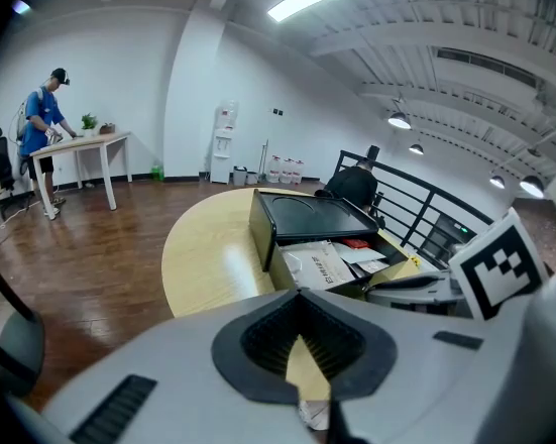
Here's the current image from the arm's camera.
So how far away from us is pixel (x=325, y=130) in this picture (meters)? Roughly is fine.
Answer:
~3.1m.
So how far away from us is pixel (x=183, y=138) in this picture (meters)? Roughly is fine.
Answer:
~1.9m.
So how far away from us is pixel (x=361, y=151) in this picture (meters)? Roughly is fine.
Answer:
~4.1m.
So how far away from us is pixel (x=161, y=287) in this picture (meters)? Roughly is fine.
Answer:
~0.8m.
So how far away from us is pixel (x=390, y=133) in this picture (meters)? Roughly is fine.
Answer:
~4.3m.
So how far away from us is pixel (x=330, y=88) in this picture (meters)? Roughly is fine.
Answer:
~2.5m.
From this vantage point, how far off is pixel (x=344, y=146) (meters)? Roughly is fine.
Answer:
~3.6m.
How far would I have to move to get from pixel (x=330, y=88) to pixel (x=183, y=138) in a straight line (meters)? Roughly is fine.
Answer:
~3.1m.
